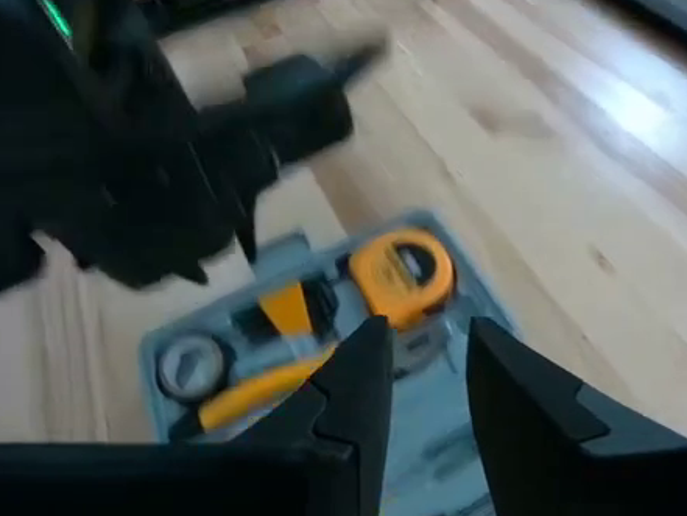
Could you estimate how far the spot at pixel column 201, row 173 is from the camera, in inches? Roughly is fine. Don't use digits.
seven inches
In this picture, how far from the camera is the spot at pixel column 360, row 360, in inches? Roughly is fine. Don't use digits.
three inches
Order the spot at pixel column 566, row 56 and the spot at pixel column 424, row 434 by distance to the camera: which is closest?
the spot at pixel column 424, row 434
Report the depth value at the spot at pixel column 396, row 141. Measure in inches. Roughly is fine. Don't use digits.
sixteen inches
